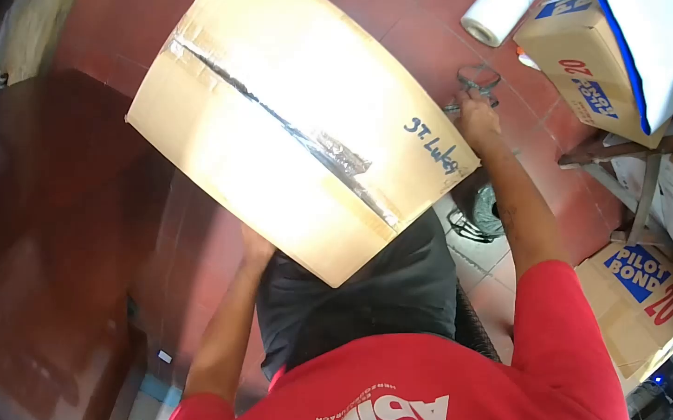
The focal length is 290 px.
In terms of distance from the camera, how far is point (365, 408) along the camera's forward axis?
0.20 metres

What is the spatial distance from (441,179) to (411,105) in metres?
0.11

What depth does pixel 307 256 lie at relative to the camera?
1.358 feet

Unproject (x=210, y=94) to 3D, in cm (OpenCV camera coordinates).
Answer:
(-16.7, -15.4, 32.5)

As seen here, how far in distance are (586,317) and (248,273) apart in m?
0.46

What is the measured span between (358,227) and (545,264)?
9.71 inches

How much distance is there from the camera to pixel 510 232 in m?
0.32

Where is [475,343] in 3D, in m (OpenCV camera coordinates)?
(0.301, 0.290, 0.517)

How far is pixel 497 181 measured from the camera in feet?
1.20

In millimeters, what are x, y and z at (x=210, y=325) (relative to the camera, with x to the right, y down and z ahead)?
(-200, 170, 382)

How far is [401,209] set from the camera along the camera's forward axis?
0.38m

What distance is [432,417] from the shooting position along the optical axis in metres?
0.18

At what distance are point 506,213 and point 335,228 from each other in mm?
238

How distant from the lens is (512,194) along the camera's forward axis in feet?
1.07

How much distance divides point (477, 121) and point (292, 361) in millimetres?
506

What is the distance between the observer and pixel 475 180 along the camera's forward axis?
518 millimetres

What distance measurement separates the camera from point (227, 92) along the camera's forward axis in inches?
12.69
